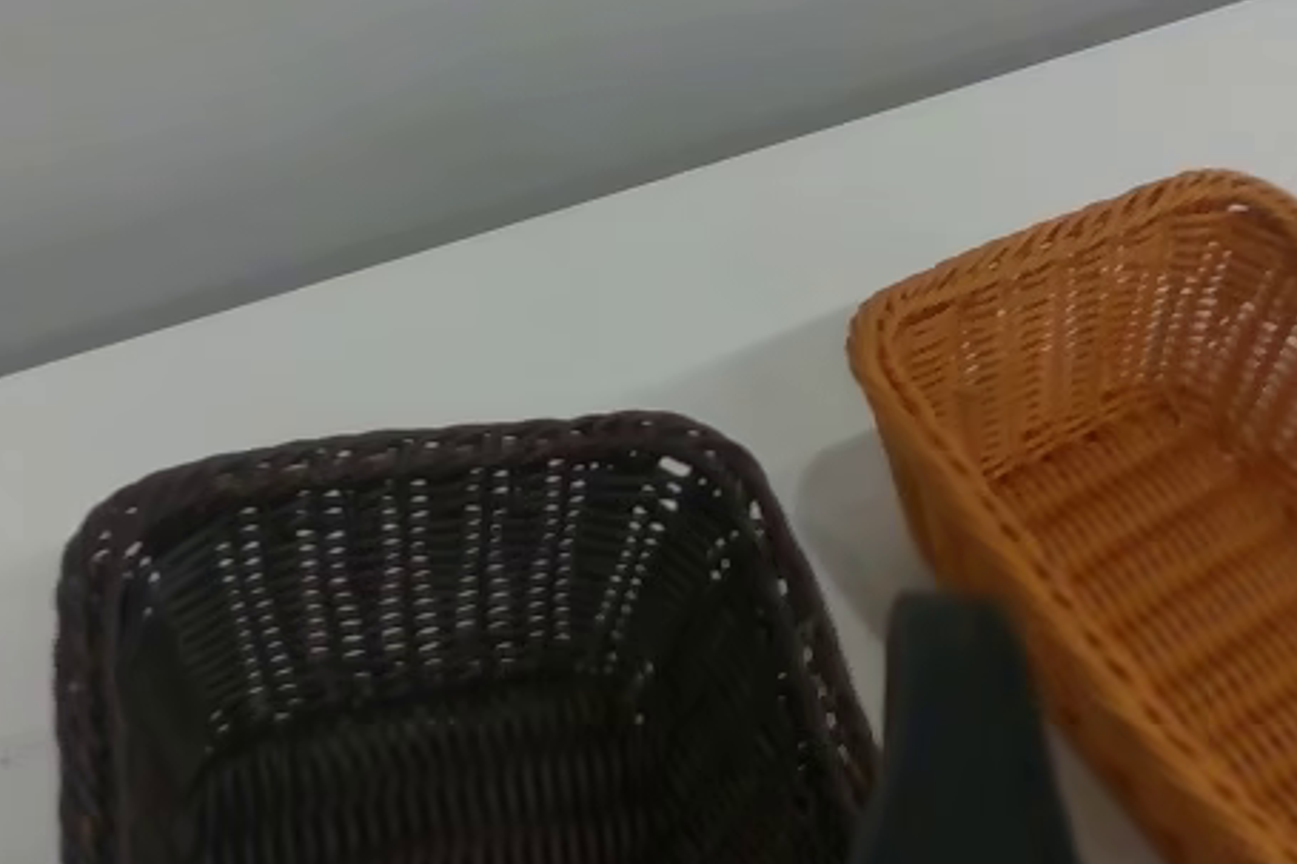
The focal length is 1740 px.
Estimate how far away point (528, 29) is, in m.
0.763
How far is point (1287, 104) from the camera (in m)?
0.856
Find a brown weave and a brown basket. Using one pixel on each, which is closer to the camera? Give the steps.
Brown weave: pixel (463, 711), depth ≈ 56.2 cm
Brown basket: pixel (1267, 514), depth ≈ 65.7 cm
Depths: 56.2 < 65.7
Answer: brown weave
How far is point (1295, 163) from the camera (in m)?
0.823
